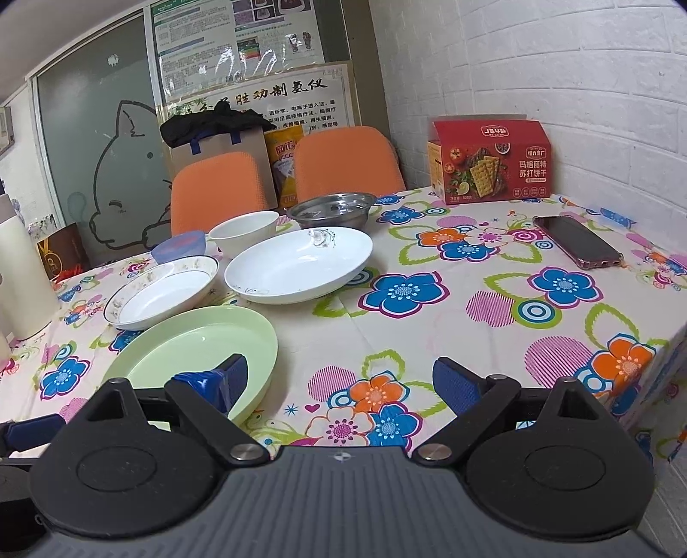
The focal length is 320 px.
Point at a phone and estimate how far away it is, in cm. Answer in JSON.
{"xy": [588, 249], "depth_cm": 31.6}
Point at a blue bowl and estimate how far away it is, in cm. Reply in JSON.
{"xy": [163, 256], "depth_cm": 46.2}
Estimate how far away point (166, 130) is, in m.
1.140
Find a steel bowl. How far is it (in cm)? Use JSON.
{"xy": [354, 216], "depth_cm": 45.9}
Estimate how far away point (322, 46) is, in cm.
120.7
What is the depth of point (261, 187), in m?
0.996
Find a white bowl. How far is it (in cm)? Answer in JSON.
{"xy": [296, 266], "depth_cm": 42.5}
